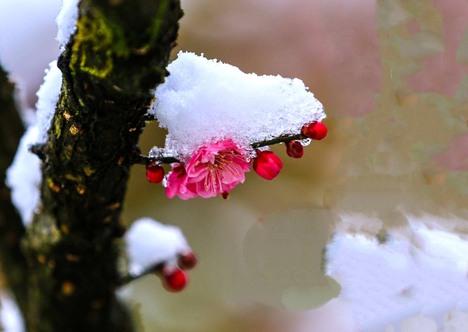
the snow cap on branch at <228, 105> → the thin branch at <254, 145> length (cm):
1.4
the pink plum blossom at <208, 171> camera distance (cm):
12.5
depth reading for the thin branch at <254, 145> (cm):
11.9
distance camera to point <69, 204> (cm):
13.8
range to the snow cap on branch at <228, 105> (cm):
11.9
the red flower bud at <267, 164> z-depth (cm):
12.3
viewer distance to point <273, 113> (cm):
12.0
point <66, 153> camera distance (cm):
12.6
